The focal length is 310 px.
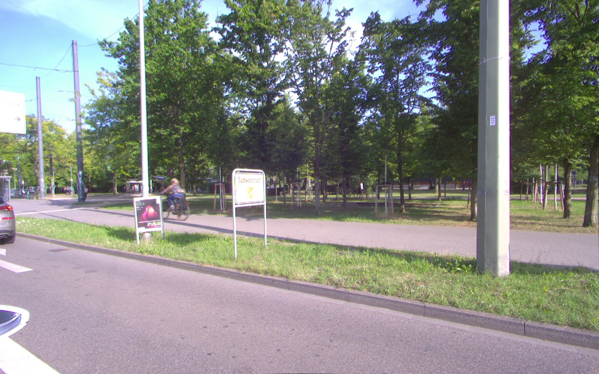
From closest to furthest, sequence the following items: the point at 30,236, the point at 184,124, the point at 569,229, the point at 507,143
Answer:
the point at 507,143 → the point at 569,229 → the point at 30,236 → the point at 184,124

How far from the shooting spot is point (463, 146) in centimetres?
954

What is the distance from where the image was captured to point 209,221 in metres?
11.8

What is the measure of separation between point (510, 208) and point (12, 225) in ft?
40.2

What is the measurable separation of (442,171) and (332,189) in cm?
3682

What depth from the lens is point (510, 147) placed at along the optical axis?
4555 millimetres

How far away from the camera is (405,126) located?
38.8 feet

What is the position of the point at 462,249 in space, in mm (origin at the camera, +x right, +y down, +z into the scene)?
(3329, 1125, 6279)

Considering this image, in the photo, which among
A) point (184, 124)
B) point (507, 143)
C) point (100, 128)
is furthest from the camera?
point (100, 128)

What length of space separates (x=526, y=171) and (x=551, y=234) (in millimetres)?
2597

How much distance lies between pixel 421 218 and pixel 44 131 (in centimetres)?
4899

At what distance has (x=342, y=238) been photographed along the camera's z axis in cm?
775

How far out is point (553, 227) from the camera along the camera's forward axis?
899 centimetres

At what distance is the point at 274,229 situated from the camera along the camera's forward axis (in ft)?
31.3

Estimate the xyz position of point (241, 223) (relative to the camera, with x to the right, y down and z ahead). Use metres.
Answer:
(-2.07, 1.06, 10.89)

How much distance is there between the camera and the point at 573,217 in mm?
11121

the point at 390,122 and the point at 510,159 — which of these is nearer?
the point at 510,159

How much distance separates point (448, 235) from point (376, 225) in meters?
2.36

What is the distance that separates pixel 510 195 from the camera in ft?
14.9

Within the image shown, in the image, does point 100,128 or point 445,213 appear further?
point 100,128

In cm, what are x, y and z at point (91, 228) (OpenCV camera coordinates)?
(-713, 120, 1050)

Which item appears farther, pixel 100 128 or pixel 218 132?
pixel 100 128

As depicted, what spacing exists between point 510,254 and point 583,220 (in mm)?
9241
